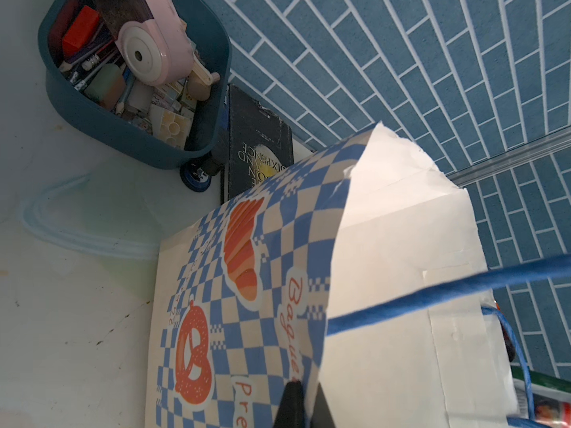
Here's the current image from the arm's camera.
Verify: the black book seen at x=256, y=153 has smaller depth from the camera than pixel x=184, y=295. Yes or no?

No

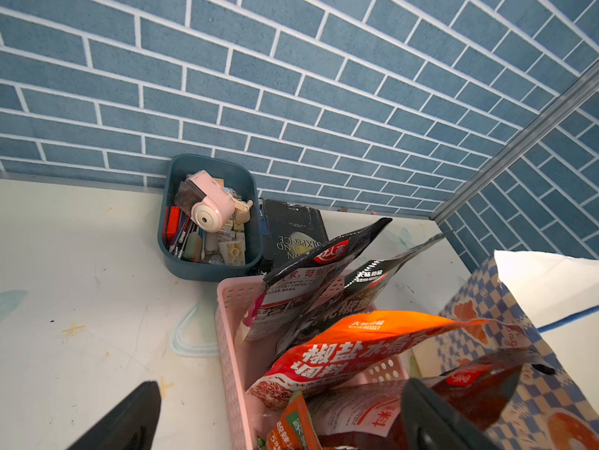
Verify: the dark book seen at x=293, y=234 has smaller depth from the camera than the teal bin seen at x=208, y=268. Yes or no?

No

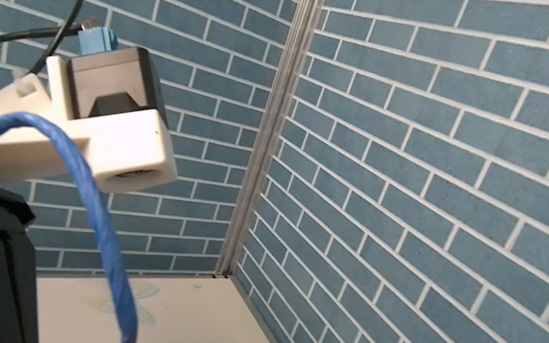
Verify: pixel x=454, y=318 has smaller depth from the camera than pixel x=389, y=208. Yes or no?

Yes

